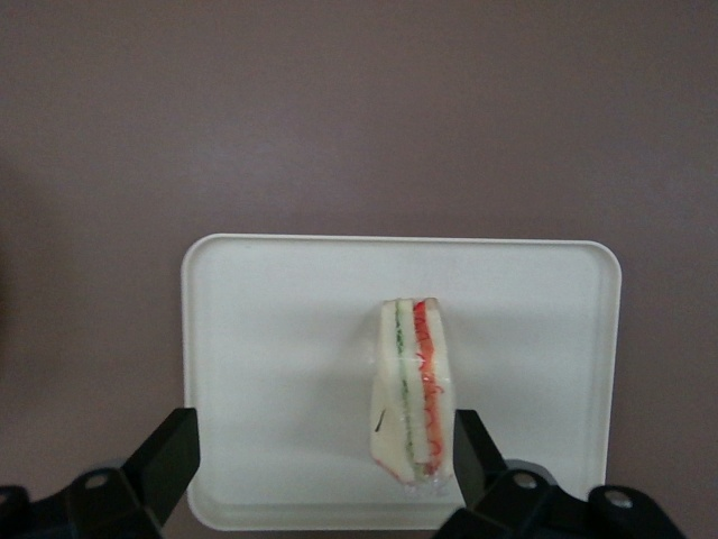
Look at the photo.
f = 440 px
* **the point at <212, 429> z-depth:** 15.1 in
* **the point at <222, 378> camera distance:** 15.0 in
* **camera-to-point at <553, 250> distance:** 15.0 in
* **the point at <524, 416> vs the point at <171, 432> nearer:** The point at <171, 432>
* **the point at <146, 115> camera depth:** 14.2 in
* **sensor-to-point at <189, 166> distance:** 14.4 in
